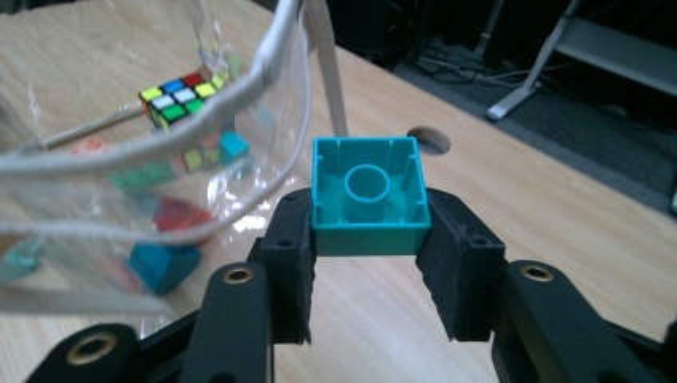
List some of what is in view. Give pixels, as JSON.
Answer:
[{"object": "teal brick", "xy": [368, 195]}]

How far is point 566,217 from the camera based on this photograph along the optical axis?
1.083ft

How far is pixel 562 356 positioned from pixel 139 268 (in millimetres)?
240

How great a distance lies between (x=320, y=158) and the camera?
10.4 centimetres

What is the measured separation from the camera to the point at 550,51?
5.204 feet

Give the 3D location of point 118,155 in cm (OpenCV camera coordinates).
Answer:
(-5.4, -0.9, 8.5)

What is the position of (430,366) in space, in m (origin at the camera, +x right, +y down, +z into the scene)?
(0.060, 0.114, 0.225)

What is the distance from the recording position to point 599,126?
1631mm

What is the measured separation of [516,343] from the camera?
0.066m

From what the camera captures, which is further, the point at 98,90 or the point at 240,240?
the point at 98,90

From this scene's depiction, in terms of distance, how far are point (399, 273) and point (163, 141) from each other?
0.218 m

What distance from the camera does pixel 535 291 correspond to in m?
0.062

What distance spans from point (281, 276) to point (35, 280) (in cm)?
25.6

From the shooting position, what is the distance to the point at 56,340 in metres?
0.211

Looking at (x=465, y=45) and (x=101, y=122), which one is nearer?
(x=101, y=122)

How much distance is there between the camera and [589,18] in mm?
1536

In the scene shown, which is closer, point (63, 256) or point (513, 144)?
point (63, 256)

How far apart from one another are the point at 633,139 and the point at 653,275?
5.653 ft
